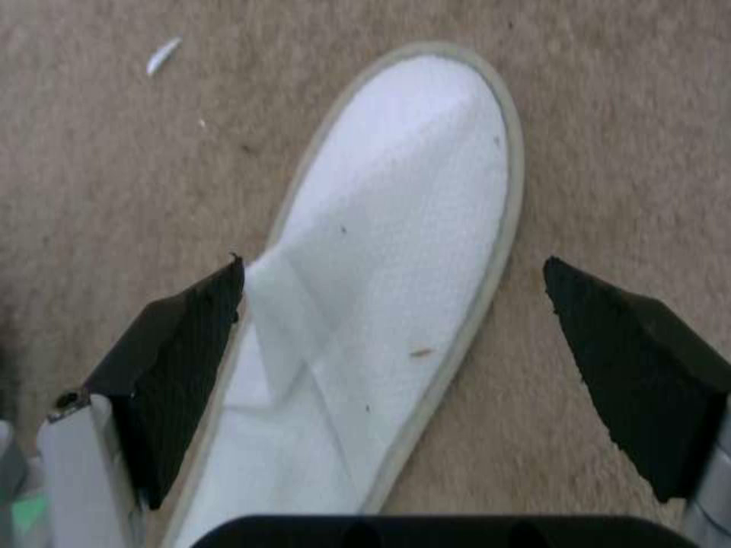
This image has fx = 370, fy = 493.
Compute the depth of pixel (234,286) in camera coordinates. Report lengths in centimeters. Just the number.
11.6

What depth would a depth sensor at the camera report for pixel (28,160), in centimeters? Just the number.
26.2

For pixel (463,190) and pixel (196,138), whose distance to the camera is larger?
pixel (196,138)

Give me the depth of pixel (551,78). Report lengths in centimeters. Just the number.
18.4

